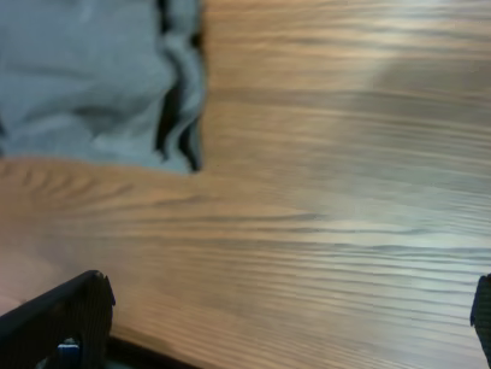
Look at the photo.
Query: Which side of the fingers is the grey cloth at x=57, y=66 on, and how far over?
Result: 21.2 cm to the left
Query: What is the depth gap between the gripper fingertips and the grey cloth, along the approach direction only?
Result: 27.1 cm
